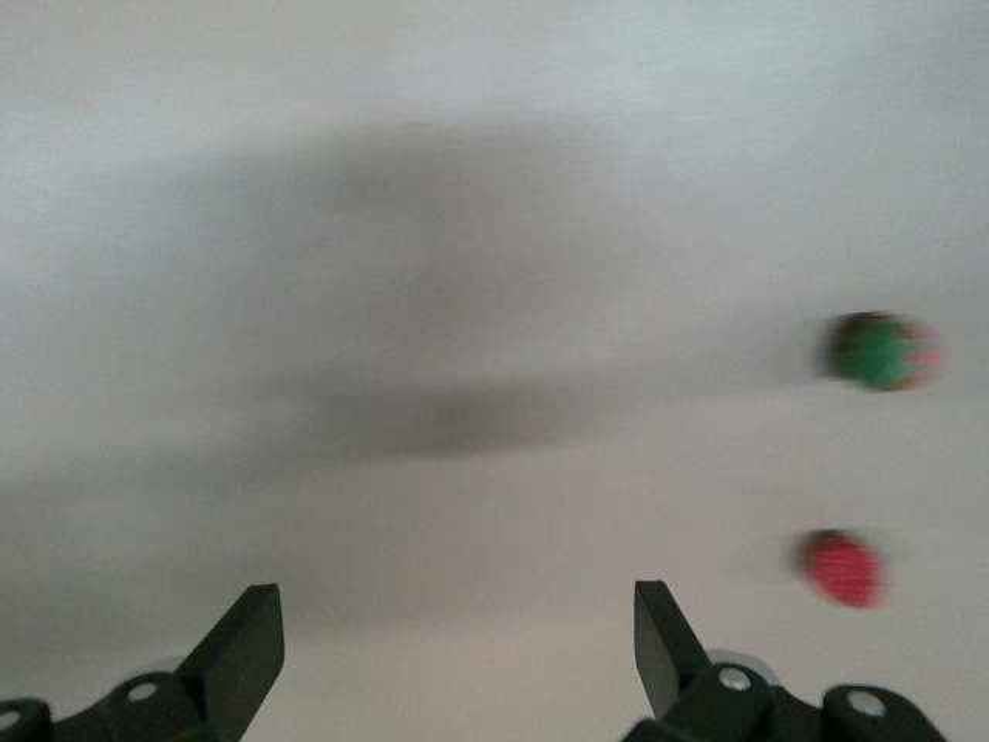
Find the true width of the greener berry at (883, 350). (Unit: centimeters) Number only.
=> 3.2
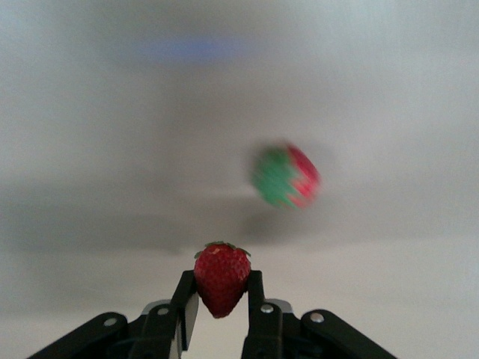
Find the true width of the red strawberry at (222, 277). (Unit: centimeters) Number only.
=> 2.6
